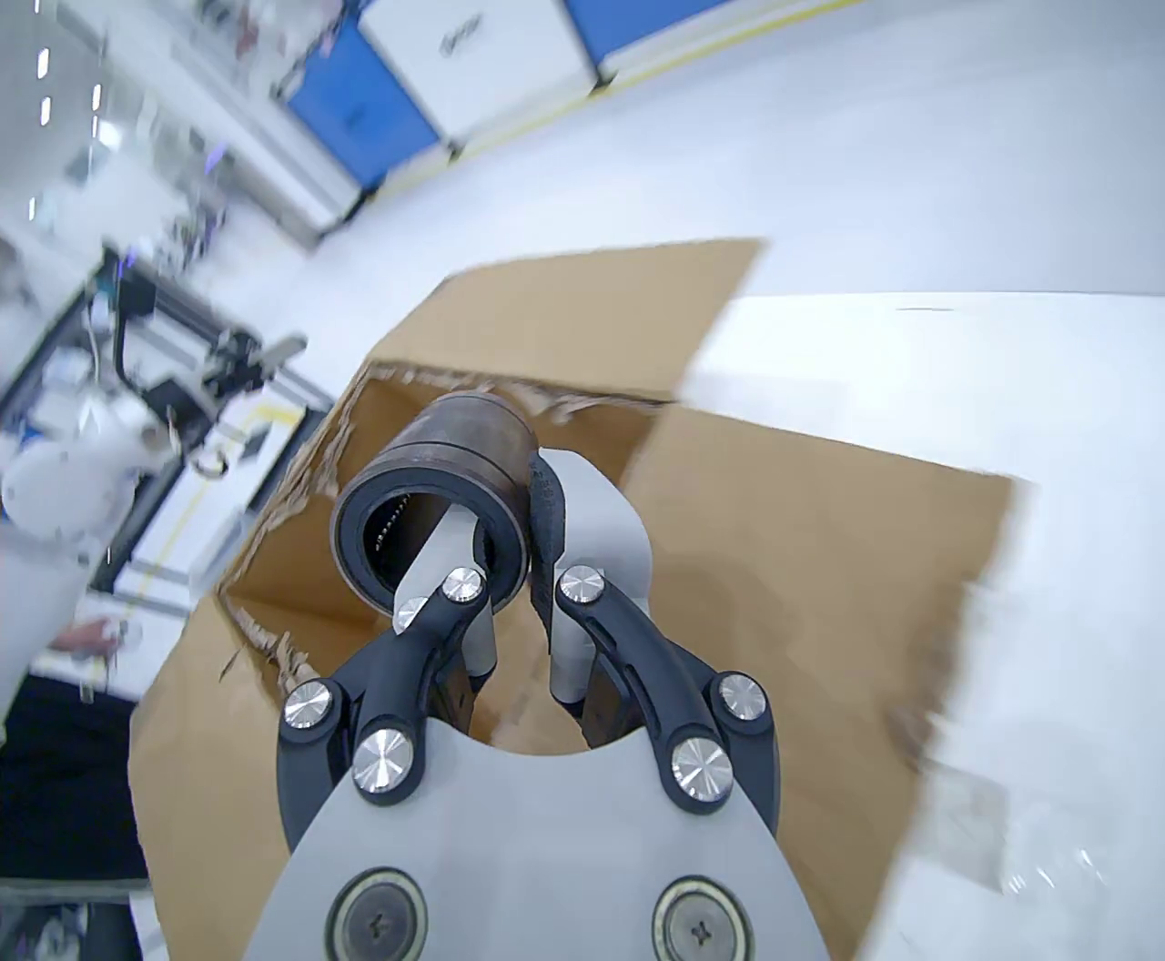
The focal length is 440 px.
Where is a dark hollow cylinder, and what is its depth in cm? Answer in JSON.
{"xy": [467, 449], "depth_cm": 11.5}
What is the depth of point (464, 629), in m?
0.085
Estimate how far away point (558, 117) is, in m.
2.694
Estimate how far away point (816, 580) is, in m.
0.139
